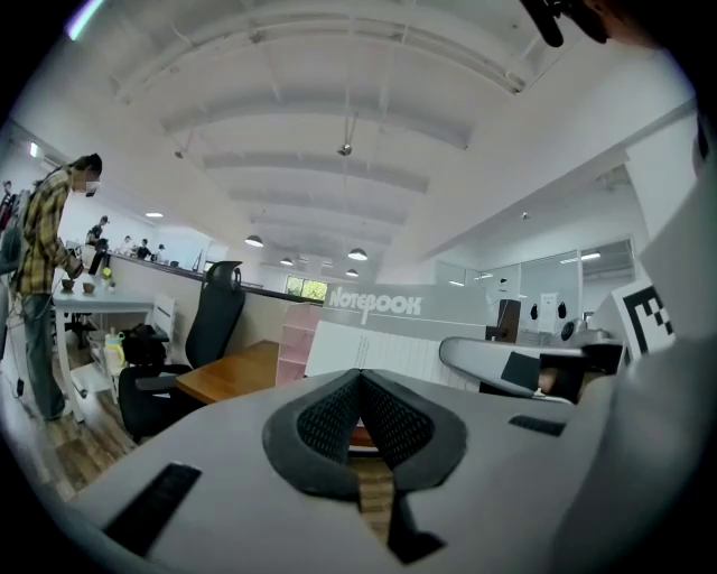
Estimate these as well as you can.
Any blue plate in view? No.
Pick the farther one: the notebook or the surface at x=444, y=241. The surface at x=444, y=241.
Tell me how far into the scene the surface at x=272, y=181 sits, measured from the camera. 11.6 ft.
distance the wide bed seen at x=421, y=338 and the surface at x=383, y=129 There isn't a wide bed in this view.
